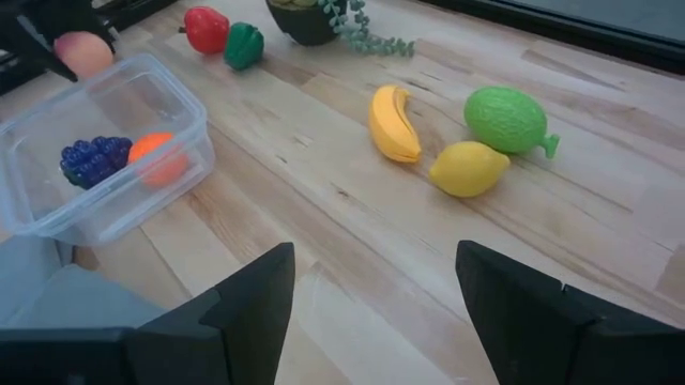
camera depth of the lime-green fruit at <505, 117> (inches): 10.9
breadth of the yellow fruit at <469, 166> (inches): 1.8
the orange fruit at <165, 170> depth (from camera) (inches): 11.6
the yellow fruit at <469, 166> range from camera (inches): 10.3
